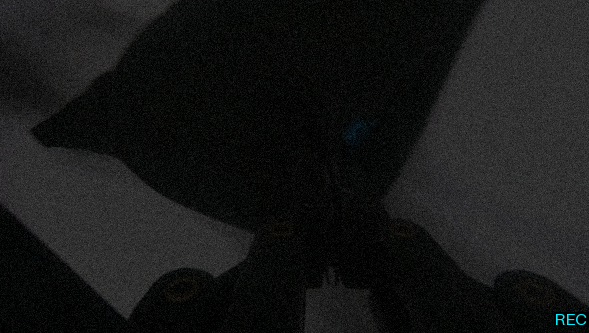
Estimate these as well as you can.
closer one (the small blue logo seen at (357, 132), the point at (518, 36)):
The small blue logo seen at (357, 132).
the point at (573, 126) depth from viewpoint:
15 centimetres.
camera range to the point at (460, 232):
14 centimetres.
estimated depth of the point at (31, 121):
22 centimetres.
